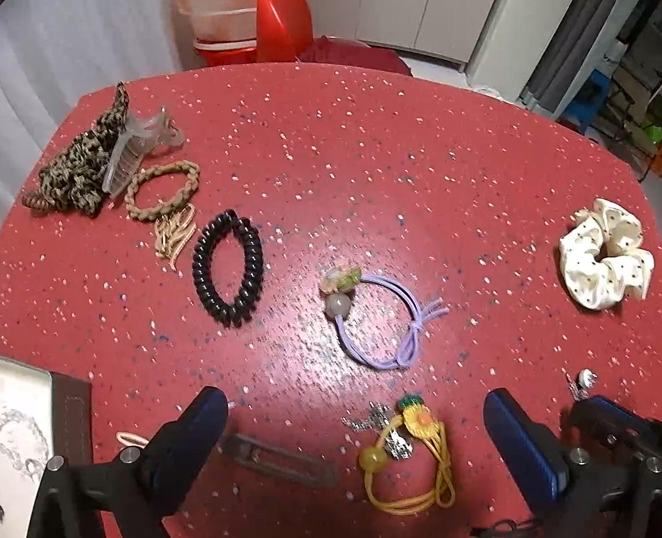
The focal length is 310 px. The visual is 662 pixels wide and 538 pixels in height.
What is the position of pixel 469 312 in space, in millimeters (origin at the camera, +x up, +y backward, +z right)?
(-24, -162, 78)

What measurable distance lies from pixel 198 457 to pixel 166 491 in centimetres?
2.2

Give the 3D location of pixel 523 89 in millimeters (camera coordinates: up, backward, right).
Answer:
(970, -1178, 959)

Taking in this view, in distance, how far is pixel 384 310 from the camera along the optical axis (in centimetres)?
16.1

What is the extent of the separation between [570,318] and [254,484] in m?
0.220

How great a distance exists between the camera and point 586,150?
25.5cm

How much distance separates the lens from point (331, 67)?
264 mm

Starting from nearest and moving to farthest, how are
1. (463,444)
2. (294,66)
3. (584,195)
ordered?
(463,444) → (584,195) → (294,66)

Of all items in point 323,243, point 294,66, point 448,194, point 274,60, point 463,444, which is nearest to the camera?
point 463,444

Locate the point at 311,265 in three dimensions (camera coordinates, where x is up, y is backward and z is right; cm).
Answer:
(0.2, -17.0, -1.1)

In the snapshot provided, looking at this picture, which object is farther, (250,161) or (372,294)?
(250,161)

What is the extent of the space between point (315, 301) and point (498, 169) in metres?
0.182

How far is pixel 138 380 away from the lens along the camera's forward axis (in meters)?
0.138

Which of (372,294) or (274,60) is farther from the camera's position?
(274,60)

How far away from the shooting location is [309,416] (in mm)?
137

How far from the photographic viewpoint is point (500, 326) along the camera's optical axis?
0.523 feet

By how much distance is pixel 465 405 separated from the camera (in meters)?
0.140

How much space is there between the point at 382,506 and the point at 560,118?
1896 millimetres

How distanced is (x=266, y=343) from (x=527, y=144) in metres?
0.286

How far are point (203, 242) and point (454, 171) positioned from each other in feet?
0.580

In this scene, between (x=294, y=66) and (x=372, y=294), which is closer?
(x=372, y=294)

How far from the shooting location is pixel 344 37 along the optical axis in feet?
3.935

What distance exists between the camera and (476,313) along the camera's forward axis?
16.2 centimetres
